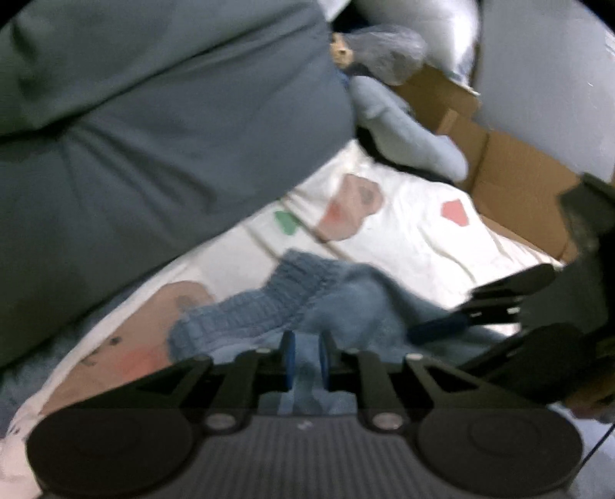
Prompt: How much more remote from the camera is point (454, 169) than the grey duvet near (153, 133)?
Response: 0.241 m

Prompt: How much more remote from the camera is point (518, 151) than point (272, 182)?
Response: 0.111 m

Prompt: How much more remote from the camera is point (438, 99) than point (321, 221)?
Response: 0.132 m

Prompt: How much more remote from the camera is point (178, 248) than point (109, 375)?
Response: 0.107 m

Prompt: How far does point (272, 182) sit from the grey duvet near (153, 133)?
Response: 0.172 m

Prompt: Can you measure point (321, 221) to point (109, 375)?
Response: 0.302 m

